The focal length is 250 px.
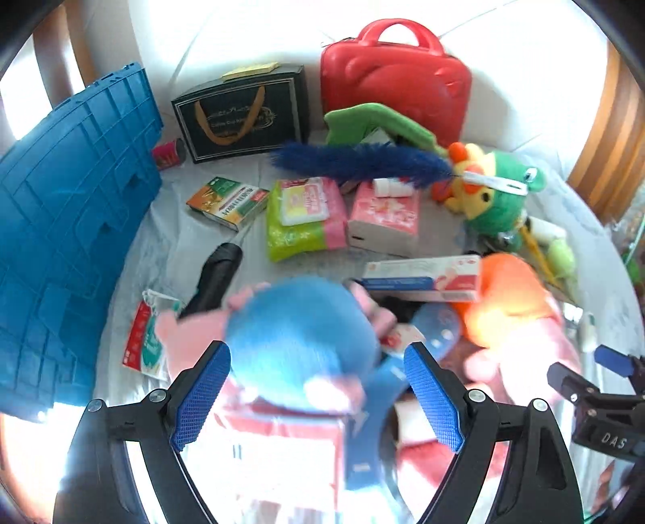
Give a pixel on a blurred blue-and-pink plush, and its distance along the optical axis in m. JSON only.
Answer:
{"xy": [298, 338], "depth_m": 0.121}

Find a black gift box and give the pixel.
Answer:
(242,113)

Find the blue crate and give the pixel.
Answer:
(72, 225)

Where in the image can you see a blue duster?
(358,160)

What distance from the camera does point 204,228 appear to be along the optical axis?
0.318 m

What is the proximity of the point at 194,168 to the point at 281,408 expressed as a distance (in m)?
0.434

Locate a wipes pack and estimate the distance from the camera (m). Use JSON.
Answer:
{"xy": [302, 217], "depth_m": 0.259}

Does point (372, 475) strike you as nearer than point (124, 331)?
Yes

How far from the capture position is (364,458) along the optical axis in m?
0.170

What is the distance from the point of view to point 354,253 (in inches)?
10.96

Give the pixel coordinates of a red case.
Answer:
[396,80]

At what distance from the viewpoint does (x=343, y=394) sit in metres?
0.117

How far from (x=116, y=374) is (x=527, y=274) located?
1.574 feet

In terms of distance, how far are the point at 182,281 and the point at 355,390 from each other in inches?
9.75

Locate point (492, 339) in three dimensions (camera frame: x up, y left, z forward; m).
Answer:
(-0.059, -0.161, 0.183)

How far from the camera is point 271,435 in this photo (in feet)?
0.491

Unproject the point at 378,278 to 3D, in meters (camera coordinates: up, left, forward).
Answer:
(-0.002, -0.055, 0.222)

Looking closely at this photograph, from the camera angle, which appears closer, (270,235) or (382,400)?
(382,400)

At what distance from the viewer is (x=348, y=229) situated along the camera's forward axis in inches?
10.20

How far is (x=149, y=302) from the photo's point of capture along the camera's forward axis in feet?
0.833

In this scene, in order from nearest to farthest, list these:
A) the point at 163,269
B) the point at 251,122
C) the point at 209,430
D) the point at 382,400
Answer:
1. the point at 209,430
2. the point at 382,400
3. the point at 163,269
4. the point at 251,122

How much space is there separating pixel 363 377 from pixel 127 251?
1.282 feet

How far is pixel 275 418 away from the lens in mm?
156
